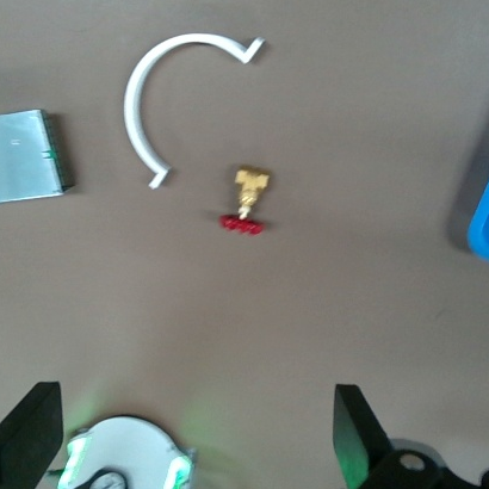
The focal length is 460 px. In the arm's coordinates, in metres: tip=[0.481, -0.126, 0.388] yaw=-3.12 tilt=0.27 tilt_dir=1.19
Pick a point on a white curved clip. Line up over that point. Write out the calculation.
White curved clip: pixel (231, 47)
Spot straight below the gripper: (253, 177)
Error right in the picture ≈ -0.022 m
Error up in the picture ≈ 0.137 m
Picture right, in the arm's axes = (cos(yaw), sin(yaw)) = (cos(-3.12), sin(-3.12)) = (-1.000, -0.022)
Picture up, in the arm's axes = (-sin(yaw), cos(yaw)) = (0.022, -1.000)
Move = error right × picture right + error up × picture up = -0.022 × (-1.000, -0.022) + 0.137 × (0.022, -1.000) = (0.025, -0.137) m
Goal = tip + move = (0.481, -0.126) + (0.025, -0.137) = (0.506, -0.263) m
Distance to move = √(0.025² + (-0.137)²) = 0.139 m
Already lined up (within 0.02 m)? 0.139 ≥ 0.02, so no
